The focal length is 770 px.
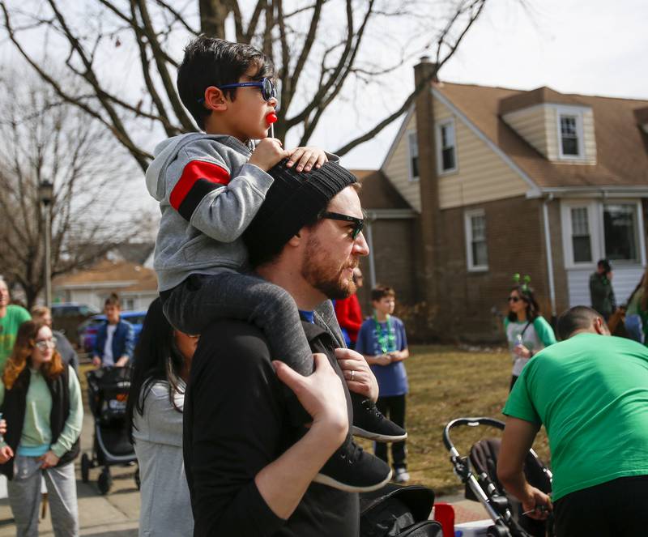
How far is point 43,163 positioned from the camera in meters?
26.5

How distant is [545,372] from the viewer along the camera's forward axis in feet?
12.3

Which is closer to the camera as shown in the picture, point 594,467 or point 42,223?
point 594,467

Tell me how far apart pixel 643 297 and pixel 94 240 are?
2424cm

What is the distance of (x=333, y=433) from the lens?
1.80 metres

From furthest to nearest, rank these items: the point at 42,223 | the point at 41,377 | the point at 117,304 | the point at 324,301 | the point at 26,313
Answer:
1. the point at 42,223
2. the point at 117,304
3. the point at 26,313
4. the point at 41,377
5. the point at 324,301

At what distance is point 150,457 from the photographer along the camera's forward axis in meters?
3.54

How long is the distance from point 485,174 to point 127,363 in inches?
575

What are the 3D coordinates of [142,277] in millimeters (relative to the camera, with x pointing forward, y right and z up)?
(64875, -15338, -755)

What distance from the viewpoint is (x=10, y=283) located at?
31.5 meters

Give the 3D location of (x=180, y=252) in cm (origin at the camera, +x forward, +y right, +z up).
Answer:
(216, -41, 5)

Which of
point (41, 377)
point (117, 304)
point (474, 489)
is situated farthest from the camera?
point (117, 304)

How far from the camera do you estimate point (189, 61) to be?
94.2 inches

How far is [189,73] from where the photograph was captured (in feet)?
7.88

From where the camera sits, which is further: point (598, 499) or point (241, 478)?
point (598, 499)

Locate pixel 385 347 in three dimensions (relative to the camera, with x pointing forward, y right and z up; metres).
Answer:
(8.41, 0.68, -0.86)

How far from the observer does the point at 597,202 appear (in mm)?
22125

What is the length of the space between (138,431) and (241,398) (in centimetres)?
205

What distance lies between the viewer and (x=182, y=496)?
11.0 ft

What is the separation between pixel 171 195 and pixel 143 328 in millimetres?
1849

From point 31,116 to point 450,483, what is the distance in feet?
22.5

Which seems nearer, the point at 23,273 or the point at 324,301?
the point at 324,301

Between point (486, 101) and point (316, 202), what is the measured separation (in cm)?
2412
